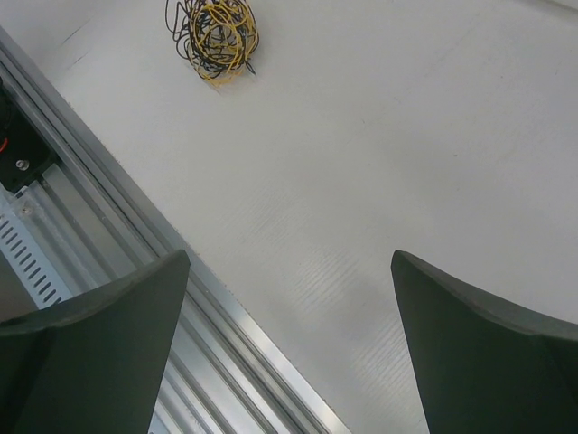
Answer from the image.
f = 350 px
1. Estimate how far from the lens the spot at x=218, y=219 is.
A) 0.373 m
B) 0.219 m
A
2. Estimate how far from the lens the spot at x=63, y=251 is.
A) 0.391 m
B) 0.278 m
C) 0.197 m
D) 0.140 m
A
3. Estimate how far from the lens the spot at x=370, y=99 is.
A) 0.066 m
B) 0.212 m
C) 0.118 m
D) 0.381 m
D
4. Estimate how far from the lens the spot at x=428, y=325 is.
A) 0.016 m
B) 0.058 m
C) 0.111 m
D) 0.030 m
C
